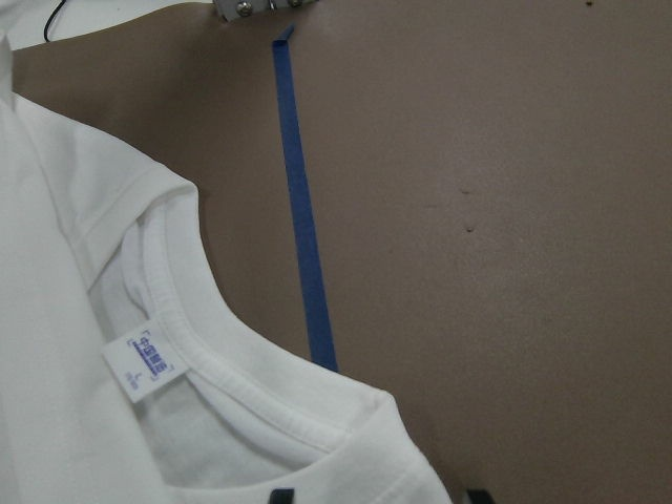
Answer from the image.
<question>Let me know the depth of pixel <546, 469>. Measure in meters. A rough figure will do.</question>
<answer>0.17</answer>
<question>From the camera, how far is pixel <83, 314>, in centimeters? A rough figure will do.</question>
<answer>22</answer>
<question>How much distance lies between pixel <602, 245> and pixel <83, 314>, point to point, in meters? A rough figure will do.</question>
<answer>0.23</answer>
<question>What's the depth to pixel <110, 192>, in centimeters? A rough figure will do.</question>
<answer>26</answer>
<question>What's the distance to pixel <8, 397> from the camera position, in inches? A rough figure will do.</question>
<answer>8</answer>
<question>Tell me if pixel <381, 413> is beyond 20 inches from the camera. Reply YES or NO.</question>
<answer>NO</answer>
